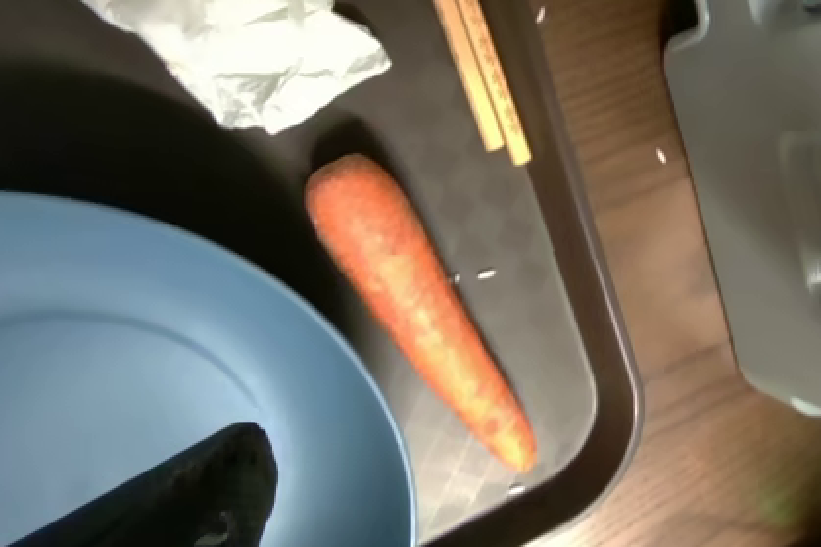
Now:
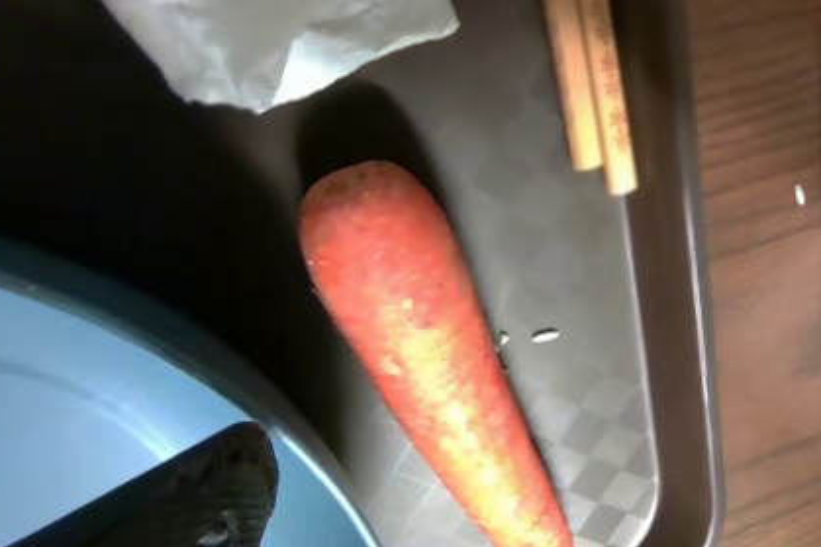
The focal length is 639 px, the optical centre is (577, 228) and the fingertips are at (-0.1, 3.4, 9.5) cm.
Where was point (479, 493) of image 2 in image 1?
[448, 379]
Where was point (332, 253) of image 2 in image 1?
[328, 211]
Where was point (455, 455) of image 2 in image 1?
[427, 349]
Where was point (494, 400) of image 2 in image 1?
[449, 308]
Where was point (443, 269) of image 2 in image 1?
[401, 215]
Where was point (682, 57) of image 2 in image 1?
[543, 66]
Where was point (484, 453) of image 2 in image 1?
[447, 346]
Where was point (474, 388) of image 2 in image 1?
[433, 297]
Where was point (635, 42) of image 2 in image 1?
[514, 61]
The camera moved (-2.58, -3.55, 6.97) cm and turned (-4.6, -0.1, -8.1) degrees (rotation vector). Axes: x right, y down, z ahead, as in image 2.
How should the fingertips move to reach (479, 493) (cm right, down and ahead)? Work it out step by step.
Match in image 1: (448, 379)
Lens distortion: small
With the camera's turn undone = (448, 379) rotated by (4.6, 0.1, 8.1) degrees = (435, 307)
Parallax in y = 307 - 493 = -186 px
Pixels from centre = 307 - 228 = 79 px
Depth = (focal length · move down - pixels from centre · move ahead) / parallax = (639 · (-3.55) - 79 · 6.97) / (-186) = (-2268.45 - 550.63) / (-186) = -2819.08 / (-186) = 15.2 cm
Right of the camera = (x - centre x) · depth / focal length = (479 - 577) · 15.2 / 639 = -2.3 cm
Down from the camera = (y - centre y) · depth / focal length = (493 - 228) · 15.2 / 639 = 6.3 cm
From the fingertips = (right, down, depth) - fingertips = (-2.3, 6.3, 15.2) - (-0.1, 3.4, 9.5) = (-2.2, 2.9, 5.7) cm
Would the fingertips close on that exact spot? no
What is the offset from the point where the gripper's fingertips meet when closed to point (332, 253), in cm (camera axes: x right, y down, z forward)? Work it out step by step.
Match in image 1: (328, 211)
Lens distortion: small
With the camera's turn undone = (328, 211) rotated by (4.6, 0.1, 8.1) degrees = (336, 124)
Parallax in y = 124 - 253 = -129 px
Pixels from centre = 124 - 228 = -104 px
Depth = (focal length · move down - pixels from centre · move ahead) / parallax = (639 · (-3.55) - (-104) · 6.97) / (-129) = (-2268.45 - (-724.88)) / (-129) = -1543.57 / (-129) = 12.0 cm
Right of the camera = (x - centre x) · depth / focal length = (332 - 577) · 12.0 / 639 = -4.6 cm
Down from the camera = (y - centre y) · depth / focal length = (253 - 228) · 12.0 / 639 = 0.5 cm
From the fingertips = (right, down, depth) - fingertips = (-4.6, 0.5, 12.0) - (-0.1, 3.4, 9.5) = (-4.5, -2.9, 2.5) cm
Would the fingertips close on that exact spot? no
